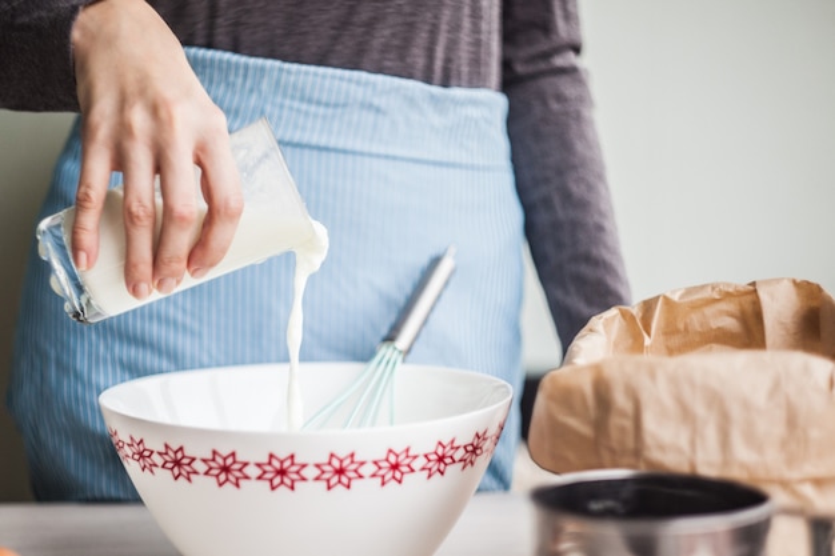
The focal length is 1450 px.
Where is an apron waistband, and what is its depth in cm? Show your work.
Position in the image: (348, 127)
Endpoints: (194, 68), (506, 140)
Span in pixels = sqrt((506 - 194)^2 + (140 - 68)^2) = 320 px
True span ≈ 24.0 cm
Distance = focal length * true span / span in pixels = 1450 * 24.0 / 320 = 108.8 cm
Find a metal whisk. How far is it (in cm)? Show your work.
Position in the image: (387, 356)
Endpoints: (342, 426), (454, 247)
Span in pixels = sqrt((454 - 342)^2 + (426 - 247)^2) = 211 px
True span ≈ 14.2 cm
Distance = focal length * true span / span in pixels = 1450 * 14.2 / 211 = 97.6 cm
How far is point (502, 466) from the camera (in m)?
1.137
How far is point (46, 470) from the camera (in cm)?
110.9
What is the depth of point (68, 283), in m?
0.864
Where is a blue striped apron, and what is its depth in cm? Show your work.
Position in the image: (366, 276)
Endpoints: (14, 412), (506, 152)
Span in pixels = sqrt((506 - 14)^2 + (412 - 152)^2) = 556 px
True span ≈ 41.5 cm
Distance = focal length * true span / span in pixels = 1450 * 41.5 / 556 = 108.2 cm
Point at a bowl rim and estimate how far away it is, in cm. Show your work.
Position in the image: (306, 434)
Endpoints: (102, 402), (510, 398)
Span in pixels = sqrt((510 - 102)^2 + (402 - 398)^2) = 408 px
True span ≈ 23.5 cm
Distance = focal length * true span / span in pixels = 1450 * 23.5 / 408 = 83.5 cm
